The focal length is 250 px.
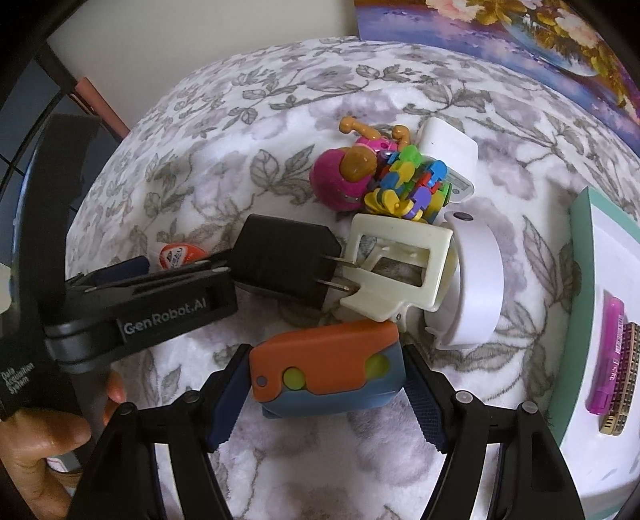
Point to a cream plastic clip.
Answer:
(396, 266)

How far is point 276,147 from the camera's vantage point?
18.6 cm

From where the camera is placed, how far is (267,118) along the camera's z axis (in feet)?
0.605

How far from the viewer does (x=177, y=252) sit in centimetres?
15.1

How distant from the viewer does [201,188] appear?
0.193m

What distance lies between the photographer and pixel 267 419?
0.399 ft

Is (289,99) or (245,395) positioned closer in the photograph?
(245,395)

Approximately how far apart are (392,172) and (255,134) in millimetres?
147

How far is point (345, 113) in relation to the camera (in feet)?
0.588

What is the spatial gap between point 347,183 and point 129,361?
0.733 ft

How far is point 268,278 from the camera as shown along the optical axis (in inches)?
4.52

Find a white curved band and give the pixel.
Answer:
[478,280]

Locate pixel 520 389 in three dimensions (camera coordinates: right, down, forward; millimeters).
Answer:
(108, 59, 93)

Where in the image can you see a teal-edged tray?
(576, 280)

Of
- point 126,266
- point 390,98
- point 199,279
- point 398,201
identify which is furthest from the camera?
point 390,98

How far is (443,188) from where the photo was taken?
115 millimetres

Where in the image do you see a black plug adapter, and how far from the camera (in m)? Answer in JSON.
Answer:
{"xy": [286, 258], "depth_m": 0.115}

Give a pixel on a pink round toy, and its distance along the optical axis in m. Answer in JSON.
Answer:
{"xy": [340, 180], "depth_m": 0.121}

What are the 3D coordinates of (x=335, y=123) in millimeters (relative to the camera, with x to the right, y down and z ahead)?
(9, -138, 181)

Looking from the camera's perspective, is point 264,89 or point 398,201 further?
point 264,89

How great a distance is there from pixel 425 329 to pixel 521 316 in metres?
0.061

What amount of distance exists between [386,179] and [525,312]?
0.108m
